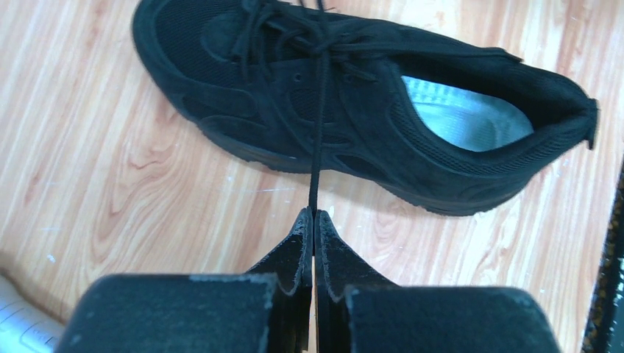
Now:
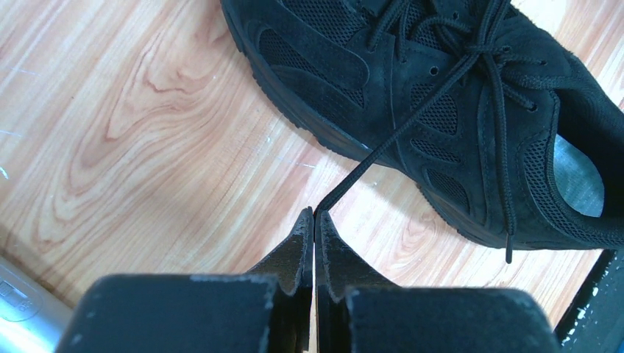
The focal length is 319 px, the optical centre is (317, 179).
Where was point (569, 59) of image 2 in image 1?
[399, 30]
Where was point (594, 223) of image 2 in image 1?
[485, 156]
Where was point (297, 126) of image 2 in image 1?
[247, 160]
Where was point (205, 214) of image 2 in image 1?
[195, 253]
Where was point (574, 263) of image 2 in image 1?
[585, 210]
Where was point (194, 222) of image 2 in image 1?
[188, 262]
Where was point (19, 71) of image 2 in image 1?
[51, 184]
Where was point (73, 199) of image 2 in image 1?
[98, 266]
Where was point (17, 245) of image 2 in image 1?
[67, 311]
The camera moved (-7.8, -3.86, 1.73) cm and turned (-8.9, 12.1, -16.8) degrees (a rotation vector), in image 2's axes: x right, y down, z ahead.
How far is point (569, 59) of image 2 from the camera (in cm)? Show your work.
Match in image 1: (399, 30)
Lens distortion: small
Corrected for the turn = (399, 30) rotated by (8.9, -12.1, 16.8) degrees = (382, -4)
Disparity in x = 382 - 569 = -187 px
Pixels from centre = 382 - 317 = 65 px
Depth = (focal length * move right - pixels from centre * move ahead) / disparity = (319 * (-7.8) - 65 * 1.73) / (-187) = (-2488.2 - 112.45) / (-187) = -2600.65 / (-187) = 13.9 cm
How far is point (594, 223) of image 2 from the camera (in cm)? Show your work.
Match in image 1: (485, 156)
Lens distortion: small
Corrected for the turn = (485, 156) rotated by (8.9, -12.1, 16.8) degrees = (415, 147)
Disparity in x = 415 - 594 = -179 px
Pixels from centre = 415 - 317 = 98 px
Depth = (focal length * move right - pixels from centre * move ahead) / disparity = (319 * (-7.8) - 98 * 1.73) / (-179) = (-2488.2 - 169.54) / (-179) = -2657.74 / (-179) = 14.8 cm
